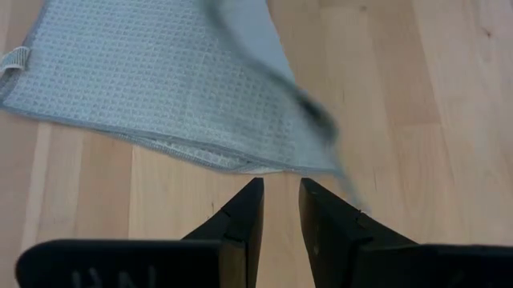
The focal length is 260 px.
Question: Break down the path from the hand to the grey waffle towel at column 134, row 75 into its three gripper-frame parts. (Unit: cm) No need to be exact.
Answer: left: 14 centimeters, then up: 3 centimeters, then forward: 17 centimeters

